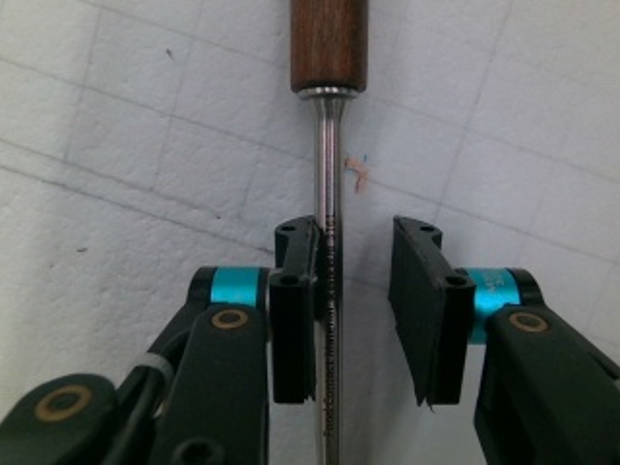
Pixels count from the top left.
Could you estimate how far the thin shaft at <326, 194> is from the camera in millimetres? Answer: 86 millimeters.
I'd like the distance from the camera to point <64, 276>. In millimetres, please. Answer: 112 millimeters.
In this picture, how far from the camera is point <603, 78> in millimetres? Answer: 101 millimeters.
Depth reading at point <111, 47> in millimetres? Answer: 104 millimeters.
How far away from the viewer does point <456, 72> sit in millimetres? Answer: 102 millimeters.
How far off is point <400, 136> from whoever took this picture in millimetres? Answer: 104 millimeters.
